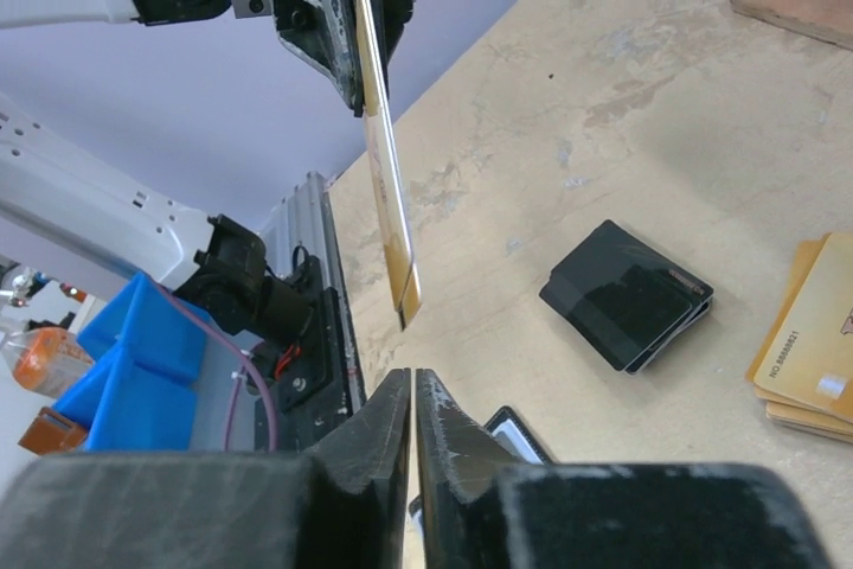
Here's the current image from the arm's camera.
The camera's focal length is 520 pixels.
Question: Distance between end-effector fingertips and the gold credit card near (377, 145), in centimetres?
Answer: about 7.8 centimetres

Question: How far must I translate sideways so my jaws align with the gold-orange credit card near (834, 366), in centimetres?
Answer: 18.4 centimetres right

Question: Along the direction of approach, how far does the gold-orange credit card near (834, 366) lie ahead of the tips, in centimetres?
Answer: about 4.5 centimetres

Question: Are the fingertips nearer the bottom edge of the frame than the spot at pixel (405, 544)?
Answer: no

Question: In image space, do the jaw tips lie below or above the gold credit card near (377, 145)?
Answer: below

